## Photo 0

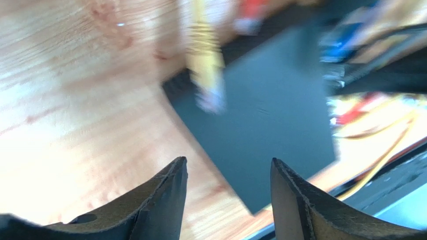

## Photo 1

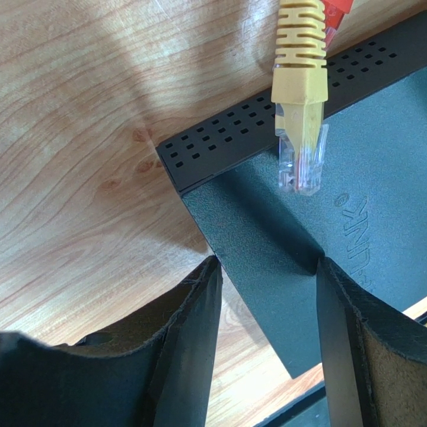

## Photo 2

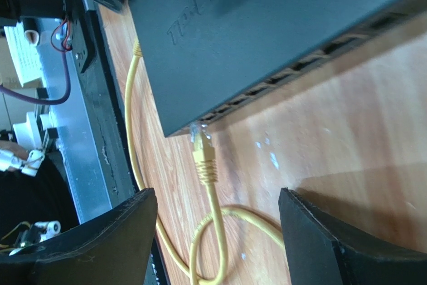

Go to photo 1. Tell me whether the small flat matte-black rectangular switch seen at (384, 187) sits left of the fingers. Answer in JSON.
{"result": false}
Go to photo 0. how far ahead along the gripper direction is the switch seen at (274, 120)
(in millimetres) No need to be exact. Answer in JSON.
{"result_mm": 58}
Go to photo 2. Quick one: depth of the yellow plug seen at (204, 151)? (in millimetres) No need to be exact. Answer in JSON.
{"result_mm": 178}
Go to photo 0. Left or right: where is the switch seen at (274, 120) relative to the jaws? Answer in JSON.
{"result": "right"}
